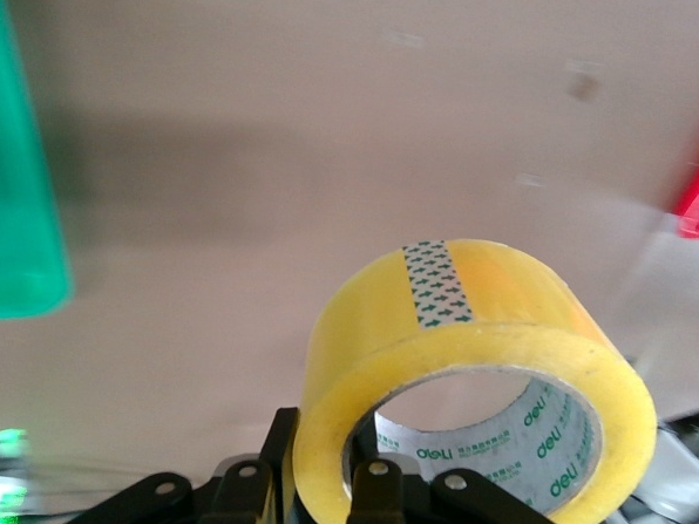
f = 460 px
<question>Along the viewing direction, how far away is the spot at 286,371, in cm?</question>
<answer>60 centimetres</answer>
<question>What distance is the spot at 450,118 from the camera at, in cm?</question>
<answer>45 centimetres</answer>
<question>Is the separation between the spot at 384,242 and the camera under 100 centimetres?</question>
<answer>yep</answer>
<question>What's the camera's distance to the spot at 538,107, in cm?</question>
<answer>48 centimetres</answer>
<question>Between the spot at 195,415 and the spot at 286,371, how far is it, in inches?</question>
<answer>5 inches</answer>
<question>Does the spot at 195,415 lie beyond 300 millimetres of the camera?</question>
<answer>yep</answer>
